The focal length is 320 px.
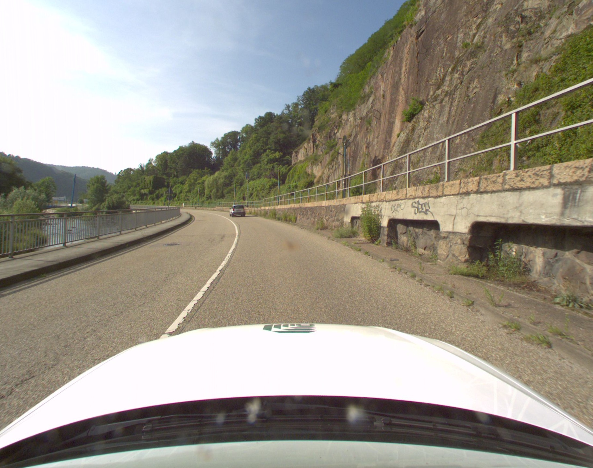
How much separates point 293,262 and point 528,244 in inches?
199

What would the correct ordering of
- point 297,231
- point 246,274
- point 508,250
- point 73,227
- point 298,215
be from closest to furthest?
1. point 508,250
2. point 246,274
3. point 73,227
4. point 297,231
5. point 298,215

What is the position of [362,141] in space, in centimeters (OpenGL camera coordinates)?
(804, 1134, -3815)

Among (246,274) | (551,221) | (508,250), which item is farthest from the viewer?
(246,274)

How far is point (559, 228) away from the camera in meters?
5.11

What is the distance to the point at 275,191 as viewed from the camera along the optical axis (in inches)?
2615

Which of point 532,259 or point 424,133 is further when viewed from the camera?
point 424,133

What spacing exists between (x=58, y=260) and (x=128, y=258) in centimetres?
189

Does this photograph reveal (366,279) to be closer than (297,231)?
Yes

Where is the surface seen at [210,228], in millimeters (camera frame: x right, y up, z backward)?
(-6005, 378, -21781)

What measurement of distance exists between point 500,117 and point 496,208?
1.67 meters

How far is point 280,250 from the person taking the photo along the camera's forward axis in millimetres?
10946

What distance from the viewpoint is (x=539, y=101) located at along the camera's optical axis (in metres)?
4.93

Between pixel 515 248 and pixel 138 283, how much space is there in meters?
7.42

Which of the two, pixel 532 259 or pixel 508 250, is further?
pixel 508 250

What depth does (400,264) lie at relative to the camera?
7.58 m

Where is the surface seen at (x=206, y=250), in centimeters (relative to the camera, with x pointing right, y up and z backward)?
(-335, -56, -1160)

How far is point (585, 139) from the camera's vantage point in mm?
11541

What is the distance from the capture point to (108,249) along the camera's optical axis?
36.1ft

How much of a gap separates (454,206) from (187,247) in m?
9.53

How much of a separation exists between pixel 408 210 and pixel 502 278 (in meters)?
3.35

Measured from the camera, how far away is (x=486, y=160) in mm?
15951

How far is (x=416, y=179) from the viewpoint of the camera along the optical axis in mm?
23006
